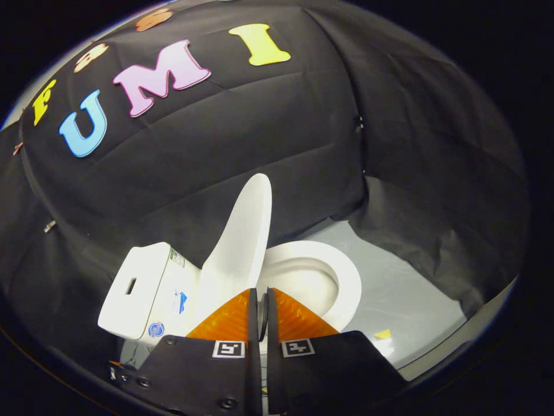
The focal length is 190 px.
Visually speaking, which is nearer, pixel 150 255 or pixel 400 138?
pixel 150 255

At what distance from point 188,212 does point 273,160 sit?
1.671 feet

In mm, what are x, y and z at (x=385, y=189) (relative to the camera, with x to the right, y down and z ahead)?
(571, -114, 851)

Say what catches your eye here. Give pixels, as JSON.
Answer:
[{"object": "lid", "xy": [238, 242]}, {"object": "seat ring", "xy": [348, 283]}, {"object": "pale grey floor", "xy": [405, 300]}, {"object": "small yellow scrap", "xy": [381, 334]}]

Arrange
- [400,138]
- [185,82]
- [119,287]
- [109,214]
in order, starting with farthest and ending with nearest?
[109,214]
[400,138]
[185,82]
[119,287]

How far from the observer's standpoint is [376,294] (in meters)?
0.827

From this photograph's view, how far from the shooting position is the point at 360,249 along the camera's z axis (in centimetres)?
111.3

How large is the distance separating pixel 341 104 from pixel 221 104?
0.532 metres

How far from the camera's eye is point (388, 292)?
804 mm

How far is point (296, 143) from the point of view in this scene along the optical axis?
0.774 metres

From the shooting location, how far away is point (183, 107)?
1.837 ft

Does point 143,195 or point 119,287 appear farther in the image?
point 143,195

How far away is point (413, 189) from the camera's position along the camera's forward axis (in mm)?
679

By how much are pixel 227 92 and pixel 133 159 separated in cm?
52.4

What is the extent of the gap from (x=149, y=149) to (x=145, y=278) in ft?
1.967

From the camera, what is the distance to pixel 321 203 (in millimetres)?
1034

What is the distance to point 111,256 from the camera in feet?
2.724

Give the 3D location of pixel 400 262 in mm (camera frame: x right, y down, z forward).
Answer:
(791, 379, 927)
